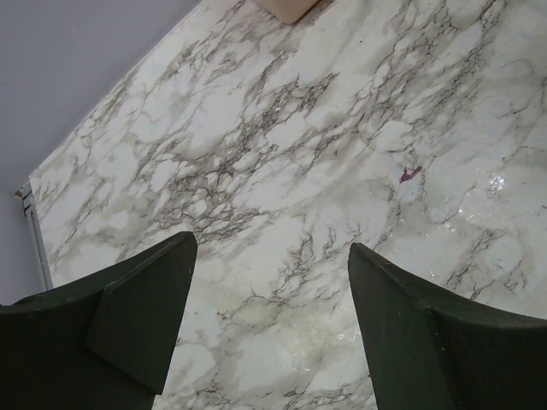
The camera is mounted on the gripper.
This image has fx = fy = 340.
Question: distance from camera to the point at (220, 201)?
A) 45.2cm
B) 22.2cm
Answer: A

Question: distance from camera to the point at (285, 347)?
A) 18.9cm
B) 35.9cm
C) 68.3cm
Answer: B

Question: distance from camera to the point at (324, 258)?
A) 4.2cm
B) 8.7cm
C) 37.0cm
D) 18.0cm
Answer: C

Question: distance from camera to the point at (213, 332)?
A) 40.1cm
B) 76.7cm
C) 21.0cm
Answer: A

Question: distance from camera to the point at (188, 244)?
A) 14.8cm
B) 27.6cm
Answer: A

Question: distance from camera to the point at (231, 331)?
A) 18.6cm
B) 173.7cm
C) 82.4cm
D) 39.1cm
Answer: D

